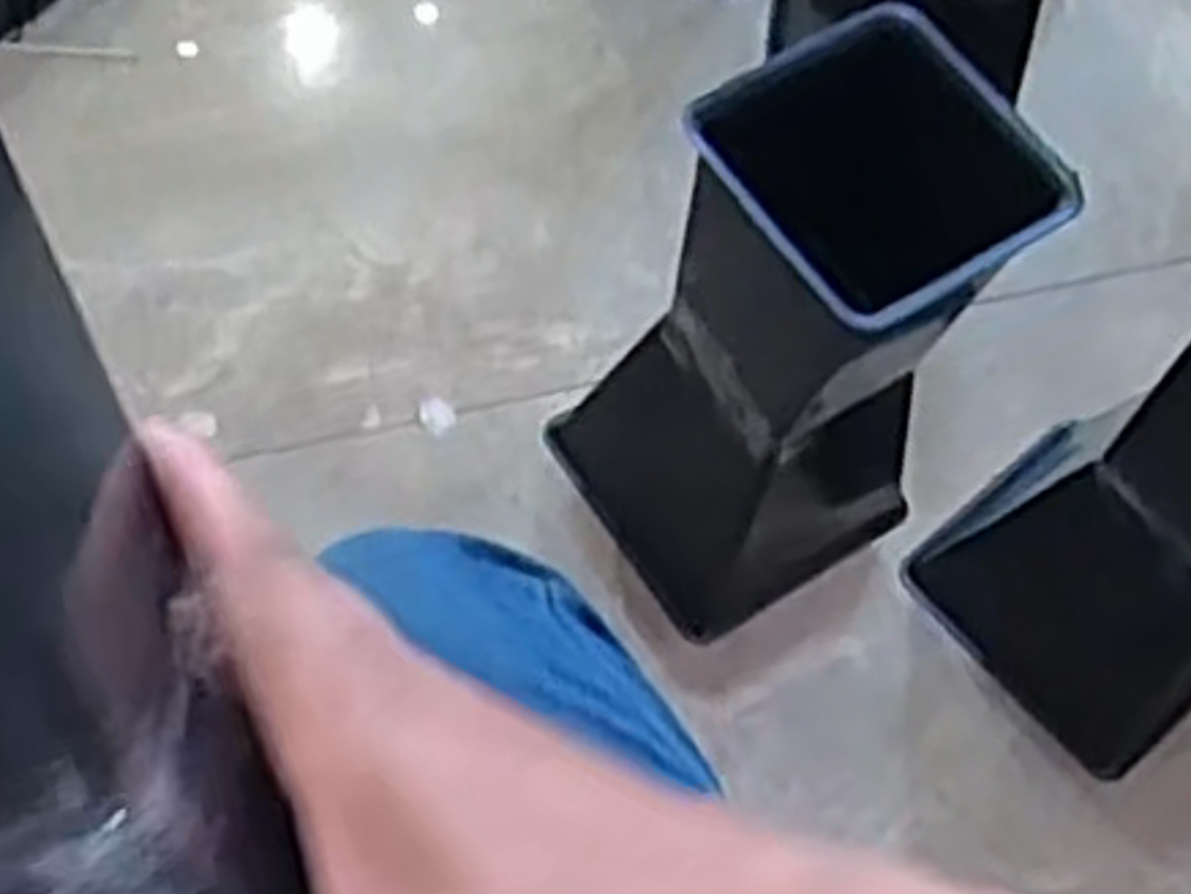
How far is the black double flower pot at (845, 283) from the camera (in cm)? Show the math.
Edge pixels: (951, 43), (643, 583)
Physical size ≈ 28.9 cm
Size in the image = √((951 − 643)² + (583 − 43)²) = 622 px
Focal length ≈ 1670 px
Depth = focal length × physical size / size in the image = 1670 × 28.9 / 622 = 77.6 cm
